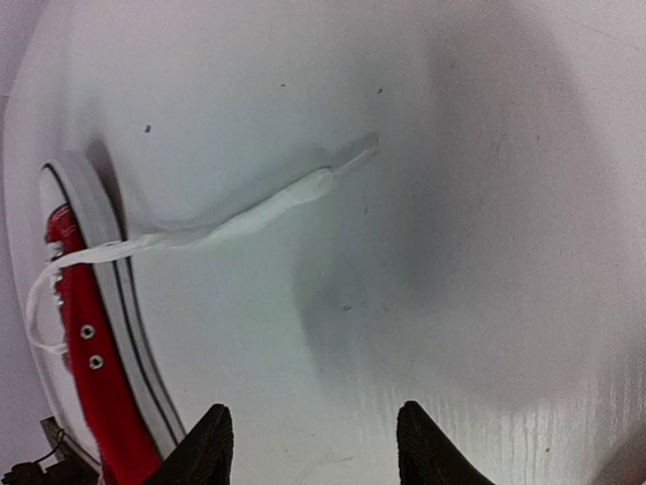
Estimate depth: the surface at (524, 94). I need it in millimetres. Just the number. 84
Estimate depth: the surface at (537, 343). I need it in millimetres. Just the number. 91
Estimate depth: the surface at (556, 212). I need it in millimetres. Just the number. 84
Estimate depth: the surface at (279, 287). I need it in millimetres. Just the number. 142
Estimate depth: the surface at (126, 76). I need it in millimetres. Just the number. 193
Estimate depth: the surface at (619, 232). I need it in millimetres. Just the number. 74
